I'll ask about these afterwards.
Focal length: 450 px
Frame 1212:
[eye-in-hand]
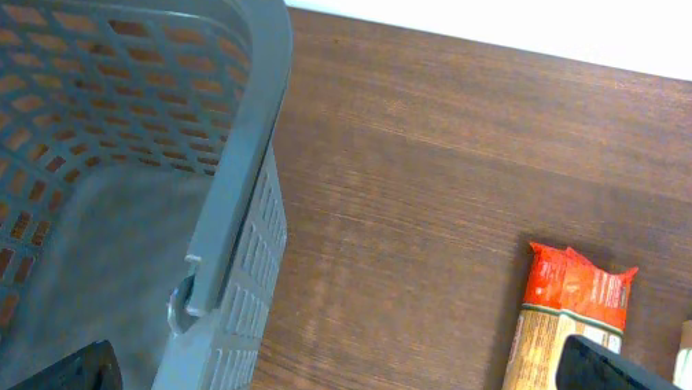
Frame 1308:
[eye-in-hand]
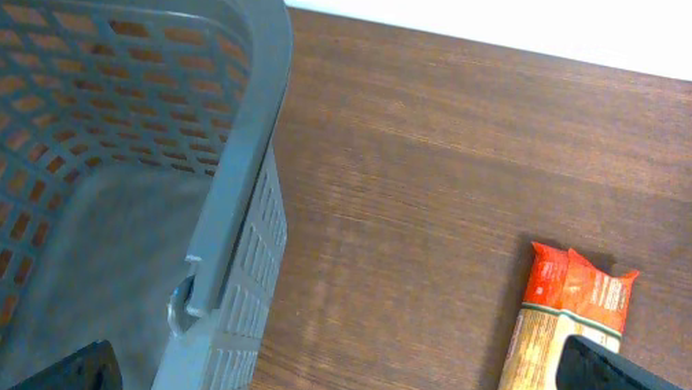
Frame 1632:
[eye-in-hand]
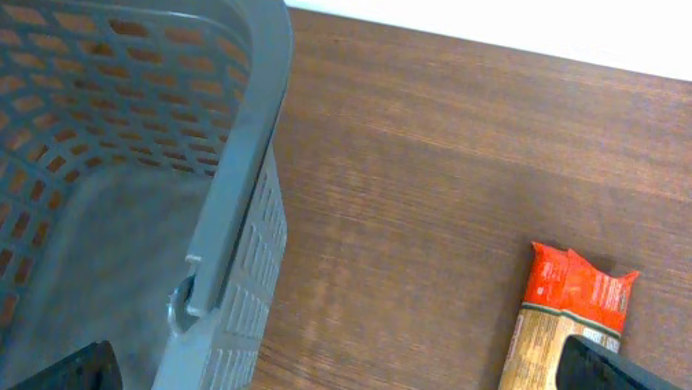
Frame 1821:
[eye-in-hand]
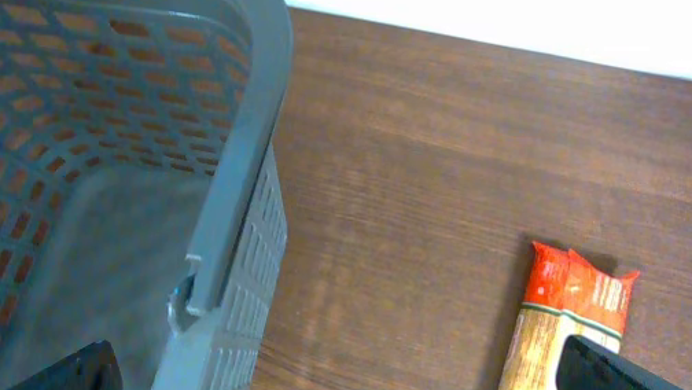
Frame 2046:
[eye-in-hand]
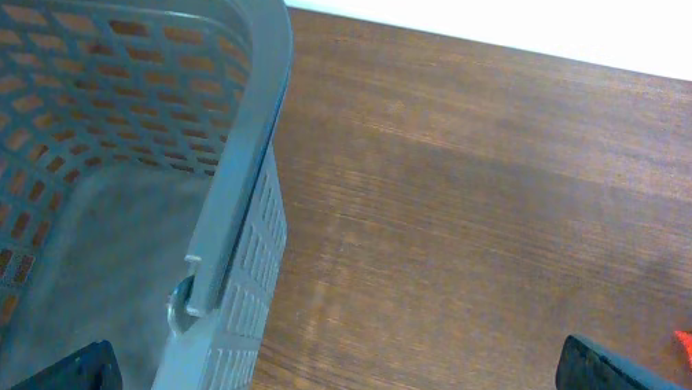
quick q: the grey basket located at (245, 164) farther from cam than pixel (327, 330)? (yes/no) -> No.
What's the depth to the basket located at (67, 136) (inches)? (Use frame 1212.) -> Approximately 16.2 inches.
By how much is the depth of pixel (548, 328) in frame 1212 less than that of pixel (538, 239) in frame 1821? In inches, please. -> 2.4 inches.
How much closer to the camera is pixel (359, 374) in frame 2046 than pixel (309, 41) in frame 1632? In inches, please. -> 5.7 inches.
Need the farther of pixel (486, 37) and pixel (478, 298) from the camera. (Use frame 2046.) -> Pixel (486, 37).
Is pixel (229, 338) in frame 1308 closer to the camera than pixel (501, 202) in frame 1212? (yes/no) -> Yes.
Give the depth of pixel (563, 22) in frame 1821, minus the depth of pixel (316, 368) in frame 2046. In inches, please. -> 2.8 inches.
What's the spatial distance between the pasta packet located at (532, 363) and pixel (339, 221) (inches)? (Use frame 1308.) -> Approximately 8.7 inches.
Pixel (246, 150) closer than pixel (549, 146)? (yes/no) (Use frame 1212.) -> Yes.
